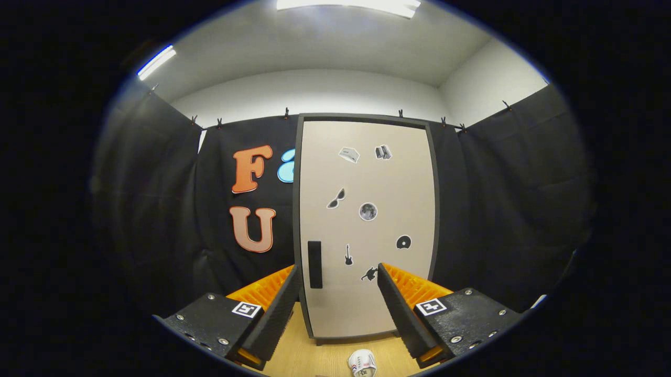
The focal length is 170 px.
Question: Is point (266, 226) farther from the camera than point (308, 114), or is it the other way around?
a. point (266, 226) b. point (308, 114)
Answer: a. point (266, 226)

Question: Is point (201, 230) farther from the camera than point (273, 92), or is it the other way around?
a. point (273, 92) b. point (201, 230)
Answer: a. point (273, 92)

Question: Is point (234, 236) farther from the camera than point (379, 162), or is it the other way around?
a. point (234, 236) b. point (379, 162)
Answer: a. point (234, 236)

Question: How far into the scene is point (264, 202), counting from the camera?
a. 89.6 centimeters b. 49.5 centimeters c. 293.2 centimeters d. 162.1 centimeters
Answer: a. 89.6 centimeters

